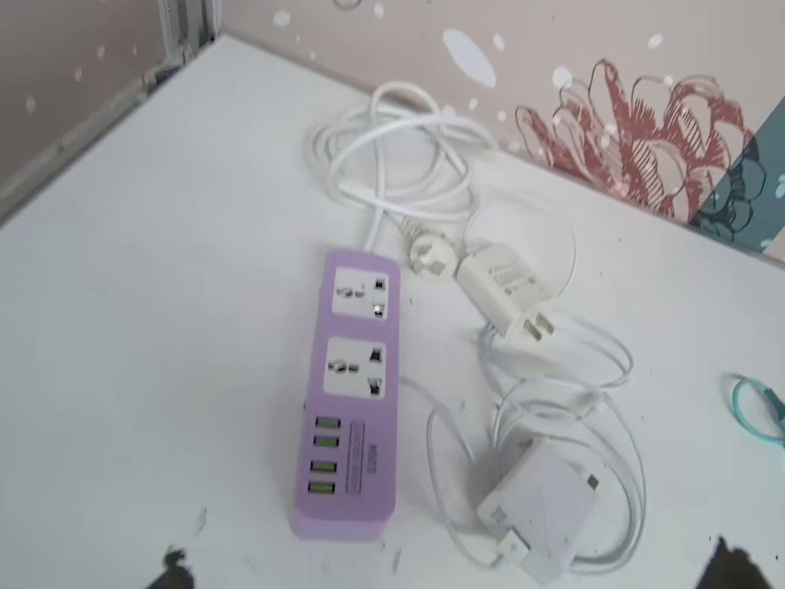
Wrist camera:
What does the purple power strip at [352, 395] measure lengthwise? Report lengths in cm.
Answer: 16.1 centimetres
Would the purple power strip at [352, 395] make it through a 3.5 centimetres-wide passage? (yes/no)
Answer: no
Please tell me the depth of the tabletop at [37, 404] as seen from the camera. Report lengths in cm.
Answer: 25.8 centimetres
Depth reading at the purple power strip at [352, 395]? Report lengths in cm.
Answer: 27.3 centimetres
